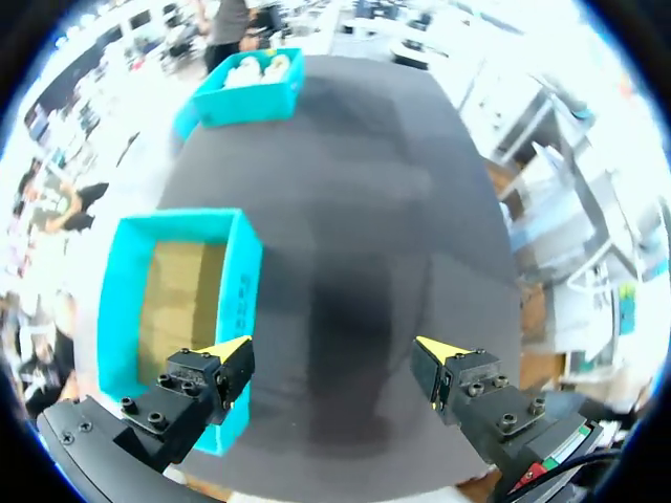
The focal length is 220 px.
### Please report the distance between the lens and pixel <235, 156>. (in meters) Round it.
Depth: 0.51 meters.

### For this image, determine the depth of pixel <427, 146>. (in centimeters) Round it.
57 centimeters.

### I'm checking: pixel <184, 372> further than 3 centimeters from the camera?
yes

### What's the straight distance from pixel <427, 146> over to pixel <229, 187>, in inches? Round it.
Approximately 22 inches.

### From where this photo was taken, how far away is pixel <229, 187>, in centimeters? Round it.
47 centimeters.

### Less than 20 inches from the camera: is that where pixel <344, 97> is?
no

